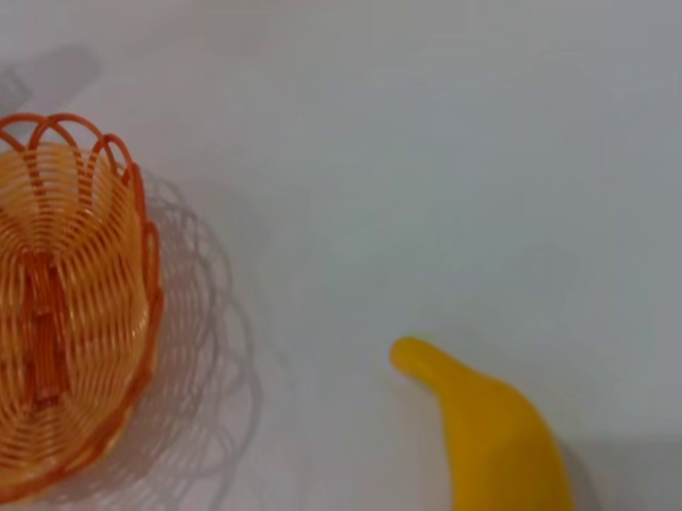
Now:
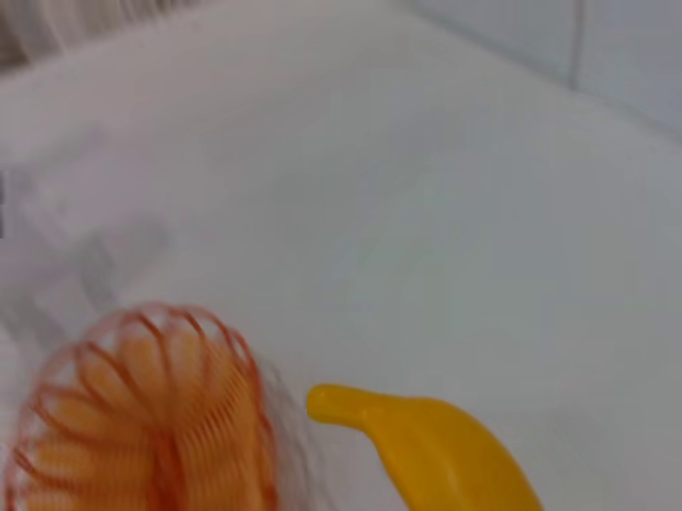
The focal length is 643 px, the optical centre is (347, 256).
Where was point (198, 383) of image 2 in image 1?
[76, 200]
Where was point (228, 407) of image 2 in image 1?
[112, 222]
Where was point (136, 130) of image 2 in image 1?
out of view
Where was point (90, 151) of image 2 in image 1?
out of view
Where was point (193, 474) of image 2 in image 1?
[74, 297]
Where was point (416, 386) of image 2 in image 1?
[334, 191]
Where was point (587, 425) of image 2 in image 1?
[525, 213]
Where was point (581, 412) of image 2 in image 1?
[518, 201]
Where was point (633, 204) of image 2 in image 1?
out of view
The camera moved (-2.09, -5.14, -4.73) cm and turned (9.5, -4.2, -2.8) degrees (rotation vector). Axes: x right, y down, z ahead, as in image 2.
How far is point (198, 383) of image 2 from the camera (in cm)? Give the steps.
In image 1: (76, 200)
Lens distortion: small
With the camera's turn undone = (76, 200) rotated by (-9.5, 4.2, 2.8) degrees = (131, 295)
Disparity in y = 295 − 383 = -88 px
Pixels from centre = 295 − 256 = 39 px
Depth = (focal length × move down − pixels from centre × move ahead) / disparity = (643 × (-5.14) − 39 × (-4.73)) / (-88) = (-3305.02 − (-184.47)) / (-88) = -3120.55 / (-88) = 35.5 cm
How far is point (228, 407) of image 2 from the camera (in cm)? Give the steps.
In image 1: (112, 222)
Lens distortion: small
With the camera's turn undone = (112, 222) rotated by (-9.5, 4.2, 2.8) degrees = (163, 318)
Disparity in y = 318 − 407 = -89 px
Pixels from centre = 318 − 256 = 62 px
Depth = (focal length × move down − pixels from centre × move ahead) / disparity = (643 × (-5.14) − 62 × (-4.73)) / (-89) = (-3305.02 − (-293.26)) / (-89) = -3011.76 / (-89) = 33.8 cm
